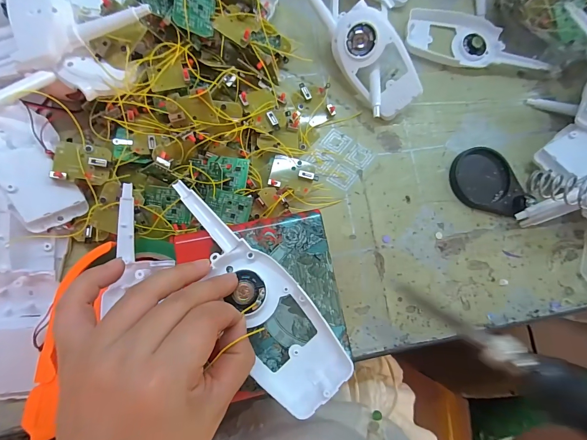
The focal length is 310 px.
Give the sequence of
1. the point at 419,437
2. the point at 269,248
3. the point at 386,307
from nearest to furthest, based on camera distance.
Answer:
the point at 269,248, the point at 386,307, the point at 419,437

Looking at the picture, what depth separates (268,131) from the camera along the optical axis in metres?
0.30

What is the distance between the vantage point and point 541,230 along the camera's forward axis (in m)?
0.35

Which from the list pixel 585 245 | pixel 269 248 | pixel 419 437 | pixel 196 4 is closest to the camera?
pixel 269 248

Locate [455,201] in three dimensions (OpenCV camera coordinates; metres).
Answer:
(0.177, -0.020, 0.344)

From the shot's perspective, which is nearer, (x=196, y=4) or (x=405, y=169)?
(x=196, y=4)

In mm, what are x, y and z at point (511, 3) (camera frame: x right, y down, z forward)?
(238, -237, 351)

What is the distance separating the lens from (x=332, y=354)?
0.20 metres

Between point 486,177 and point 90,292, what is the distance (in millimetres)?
384

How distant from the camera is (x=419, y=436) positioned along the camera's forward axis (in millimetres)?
405

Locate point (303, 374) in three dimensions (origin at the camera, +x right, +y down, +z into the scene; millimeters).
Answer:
(7, 101, 202)

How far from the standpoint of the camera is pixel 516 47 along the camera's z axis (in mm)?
384

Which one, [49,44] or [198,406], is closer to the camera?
[198,406]

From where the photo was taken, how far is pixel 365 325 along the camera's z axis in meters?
0.31

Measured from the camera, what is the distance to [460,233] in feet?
1.12

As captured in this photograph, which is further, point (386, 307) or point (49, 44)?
point (386, 307)

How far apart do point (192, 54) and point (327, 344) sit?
0.27m

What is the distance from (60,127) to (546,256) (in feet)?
1.73

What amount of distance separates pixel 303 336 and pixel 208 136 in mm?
197

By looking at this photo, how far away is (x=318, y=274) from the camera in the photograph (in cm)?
22.2

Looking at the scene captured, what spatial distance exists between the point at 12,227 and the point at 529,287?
0.49 m

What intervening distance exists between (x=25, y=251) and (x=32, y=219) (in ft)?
0.10

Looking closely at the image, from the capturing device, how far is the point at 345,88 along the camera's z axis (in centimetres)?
34.7
